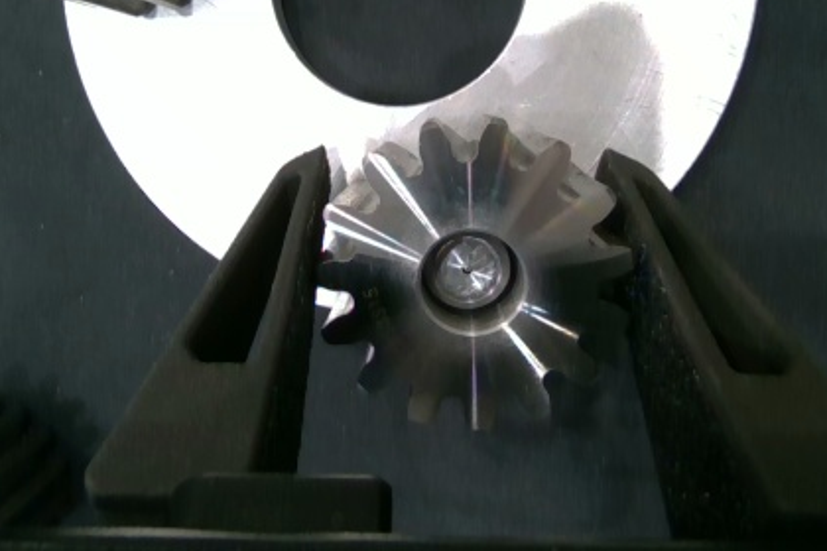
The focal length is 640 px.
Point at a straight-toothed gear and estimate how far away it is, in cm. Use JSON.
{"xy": [475, 266], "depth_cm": 10.4}
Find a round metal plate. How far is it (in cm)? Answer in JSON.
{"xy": [611, 77], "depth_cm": 12.2}
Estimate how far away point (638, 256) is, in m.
0.10
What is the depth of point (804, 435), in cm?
7.0
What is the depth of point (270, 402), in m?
0.07
